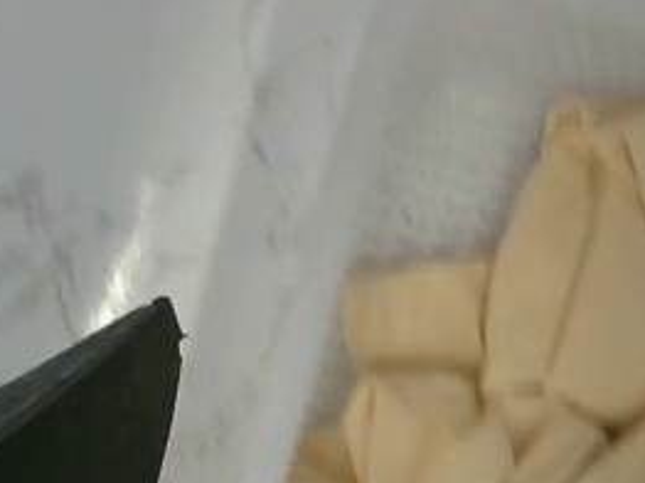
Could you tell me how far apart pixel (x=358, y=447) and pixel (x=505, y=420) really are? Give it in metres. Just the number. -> 0.059
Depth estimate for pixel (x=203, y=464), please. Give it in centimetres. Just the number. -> 39.6
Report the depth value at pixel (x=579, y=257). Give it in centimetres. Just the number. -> 37.5
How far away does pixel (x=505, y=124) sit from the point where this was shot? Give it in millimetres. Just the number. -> 389
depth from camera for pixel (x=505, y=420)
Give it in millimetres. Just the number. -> 381
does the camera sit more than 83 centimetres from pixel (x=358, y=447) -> nope
